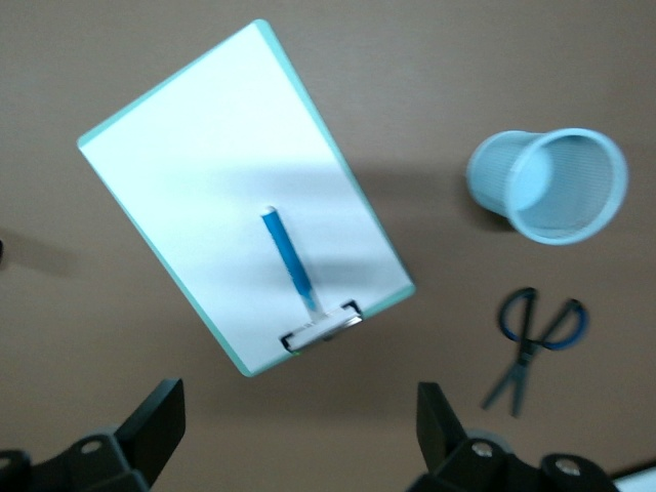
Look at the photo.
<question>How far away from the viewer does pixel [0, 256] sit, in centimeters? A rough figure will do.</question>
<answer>~42 cm</answer>
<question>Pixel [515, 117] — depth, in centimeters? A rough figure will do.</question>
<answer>~38 cm</answer>
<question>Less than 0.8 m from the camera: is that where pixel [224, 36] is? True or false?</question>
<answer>True</answer>
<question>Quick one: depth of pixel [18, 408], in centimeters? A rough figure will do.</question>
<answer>~48 cm</answer>
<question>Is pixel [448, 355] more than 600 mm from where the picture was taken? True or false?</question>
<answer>False</answer>
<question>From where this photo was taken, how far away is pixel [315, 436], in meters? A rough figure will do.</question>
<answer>~0.49 m</answer>
